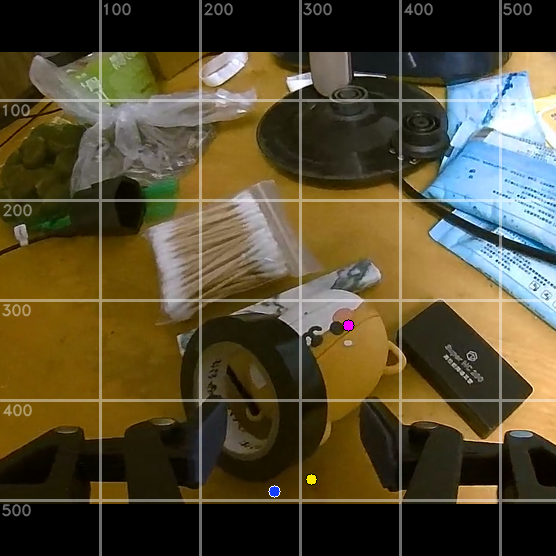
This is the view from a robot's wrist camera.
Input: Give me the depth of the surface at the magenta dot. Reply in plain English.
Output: It's 19 cm away.
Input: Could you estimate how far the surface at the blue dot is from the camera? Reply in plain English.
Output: About 19 cm from the camera.
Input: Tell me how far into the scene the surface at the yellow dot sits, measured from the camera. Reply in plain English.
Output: It's about 19 cm away.
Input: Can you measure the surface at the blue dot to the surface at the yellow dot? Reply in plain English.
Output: That's roughly 2 cm.
